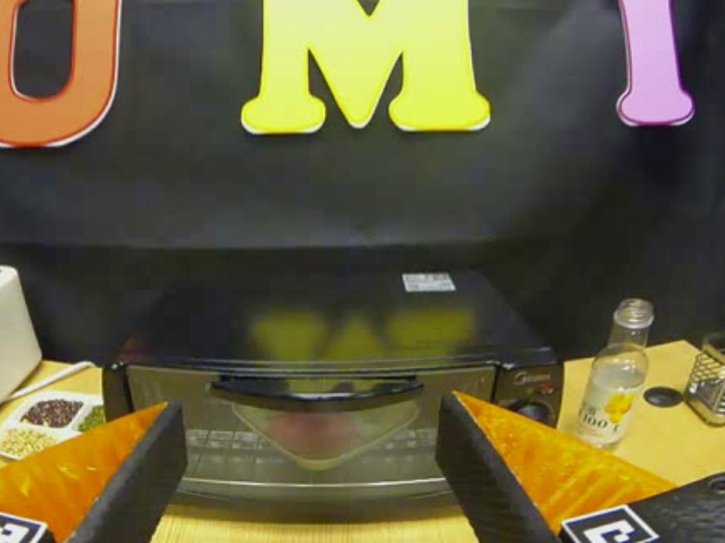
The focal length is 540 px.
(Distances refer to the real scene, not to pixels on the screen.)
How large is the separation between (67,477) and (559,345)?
779 mm

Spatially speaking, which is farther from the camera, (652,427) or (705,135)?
(705,135)

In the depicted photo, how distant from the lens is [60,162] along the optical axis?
0.611 meters

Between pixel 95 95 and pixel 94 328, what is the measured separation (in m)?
0.369

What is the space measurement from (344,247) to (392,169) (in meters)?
0.130

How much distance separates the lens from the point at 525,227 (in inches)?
27.95

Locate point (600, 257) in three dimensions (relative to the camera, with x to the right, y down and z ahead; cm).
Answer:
(35.5, -1.1, 74.1)

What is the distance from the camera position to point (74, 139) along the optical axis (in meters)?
0.606

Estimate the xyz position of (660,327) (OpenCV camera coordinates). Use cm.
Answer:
(49.3, 12.6, 78.5)

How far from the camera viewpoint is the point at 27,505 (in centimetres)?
8.5

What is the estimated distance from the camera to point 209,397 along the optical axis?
35.0 cm

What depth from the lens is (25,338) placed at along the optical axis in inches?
23.49

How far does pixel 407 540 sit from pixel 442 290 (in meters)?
0.260

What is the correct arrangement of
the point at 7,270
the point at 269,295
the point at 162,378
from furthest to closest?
the point at 7,270 → the point at 269,295 → the point at 162,378

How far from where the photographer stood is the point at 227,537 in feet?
1.283

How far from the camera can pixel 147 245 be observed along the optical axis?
65.5 centimetres

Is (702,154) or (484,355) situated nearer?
(484,355)

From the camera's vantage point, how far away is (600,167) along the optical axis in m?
0.696

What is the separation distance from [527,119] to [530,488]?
0.661 m

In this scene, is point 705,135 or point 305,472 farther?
point 705,135

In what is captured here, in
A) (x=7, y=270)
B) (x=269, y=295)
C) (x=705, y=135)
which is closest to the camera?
(x=269, y=295)

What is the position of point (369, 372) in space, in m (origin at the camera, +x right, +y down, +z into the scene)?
(0.005, 0.075, 0.343)

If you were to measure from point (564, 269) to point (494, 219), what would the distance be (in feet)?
0.481
